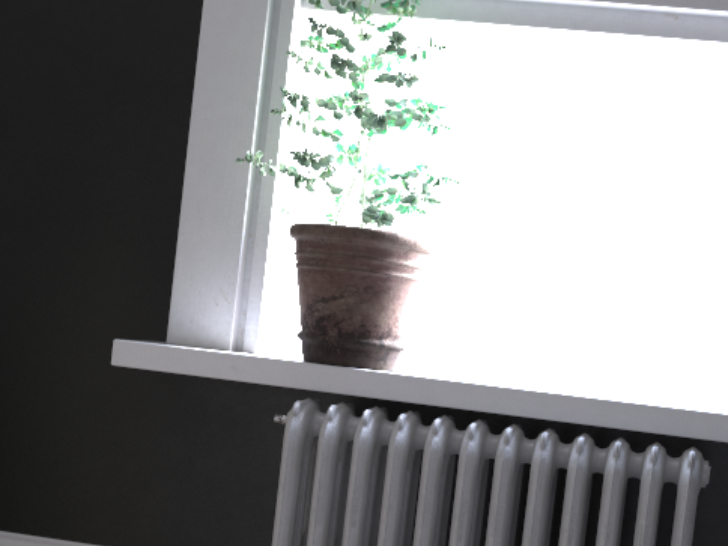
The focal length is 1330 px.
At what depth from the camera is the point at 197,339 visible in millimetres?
3574

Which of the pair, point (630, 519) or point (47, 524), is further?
point (47, 524)

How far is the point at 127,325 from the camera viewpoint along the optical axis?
3.78 m

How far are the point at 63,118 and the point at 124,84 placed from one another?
7.8 inches

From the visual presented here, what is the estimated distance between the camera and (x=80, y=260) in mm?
3827

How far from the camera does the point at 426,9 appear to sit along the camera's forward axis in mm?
3562

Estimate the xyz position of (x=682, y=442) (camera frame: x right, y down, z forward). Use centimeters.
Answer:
(82, 44, 337)

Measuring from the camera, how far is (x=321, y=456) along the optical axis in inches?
126

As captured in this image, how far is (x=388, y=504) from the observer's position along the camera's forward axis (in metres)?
3.16

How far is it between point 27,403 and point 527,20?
1739 mm

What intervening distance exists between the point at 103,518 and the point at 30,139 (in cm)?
108

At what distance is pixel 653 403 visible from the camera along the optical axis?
3.18m

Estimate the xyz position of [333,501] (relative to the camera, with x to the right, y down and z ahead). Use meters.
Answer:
(-0.08, 0.57, 3.31)

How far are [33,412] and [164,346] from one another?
2.03 feet

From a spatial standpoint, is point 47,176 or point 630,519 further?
point 47,176

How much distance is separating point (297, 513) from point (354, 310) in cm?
53

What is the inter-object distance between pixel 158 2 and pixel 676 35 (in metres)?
1.42

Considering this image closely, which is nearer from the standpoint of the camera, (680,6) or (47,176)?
(680,6)

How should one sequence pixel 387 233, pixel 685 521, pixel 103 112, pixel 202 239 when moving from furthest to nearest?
1. pixel 103 112
2. pixel 202 239
3. pixel 387 233
4. pixel 685 521

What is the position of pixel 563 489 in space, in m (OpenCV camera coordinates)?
(0.52, 0.57, 3.44)

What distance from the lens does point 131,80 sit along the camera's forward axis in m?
3.82

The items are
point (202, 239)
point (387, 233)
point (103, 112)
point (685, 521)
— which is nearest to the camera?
point (685, 521)

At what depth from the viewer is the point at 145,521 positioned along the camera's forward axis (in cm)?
373
